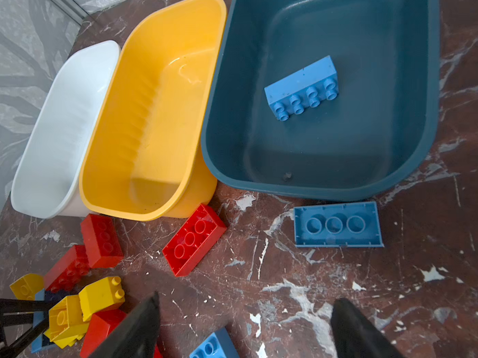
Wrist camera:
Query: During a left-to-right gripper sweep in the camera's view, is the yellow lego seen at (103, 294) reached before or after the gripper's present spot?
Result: Before
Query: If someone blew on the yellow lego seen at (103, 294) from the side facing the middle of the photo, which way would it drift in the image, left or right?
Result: Left
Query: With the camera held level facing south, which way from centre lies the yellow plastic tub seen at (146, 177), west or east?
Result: East
